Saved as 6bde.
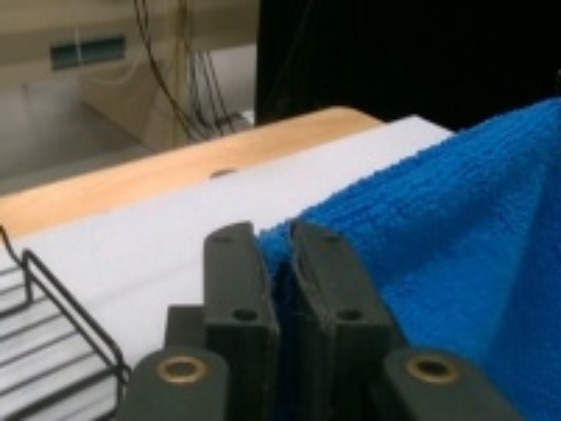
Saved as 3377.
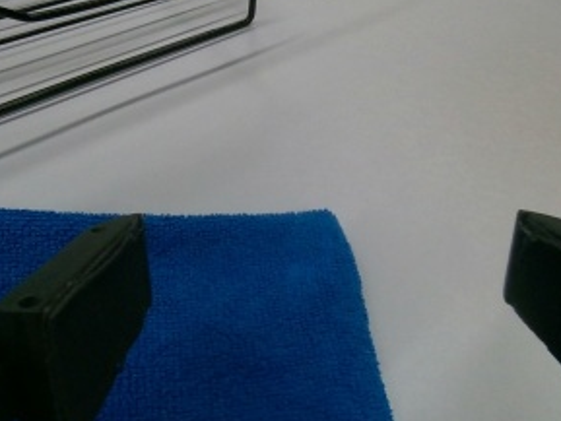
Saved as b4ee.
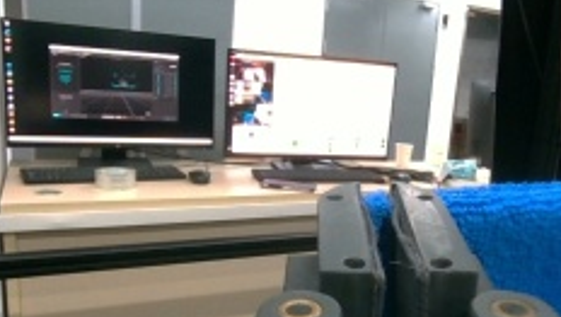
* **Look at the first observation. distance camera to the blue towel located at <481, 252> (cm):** 16
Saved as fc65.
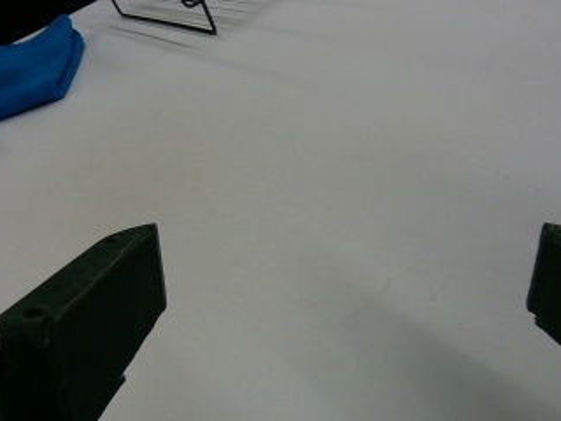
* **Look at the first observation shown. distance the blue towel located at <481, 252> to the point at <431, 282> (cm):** 2
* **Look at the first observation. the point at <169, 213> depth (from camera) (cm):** 49
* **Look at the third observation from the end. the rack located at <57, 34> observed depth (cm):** 24
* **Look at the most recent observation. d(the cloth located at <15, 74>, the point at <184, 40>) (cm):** 17
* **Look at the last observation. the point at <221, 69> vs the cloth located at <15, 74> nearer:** point at <221, 69>
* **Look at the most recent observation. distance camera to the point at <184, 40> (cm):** 39
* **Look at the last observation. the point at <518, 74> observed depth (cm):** 22
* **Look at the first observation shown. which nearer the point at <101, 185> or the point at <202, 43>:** point at <101, 185>
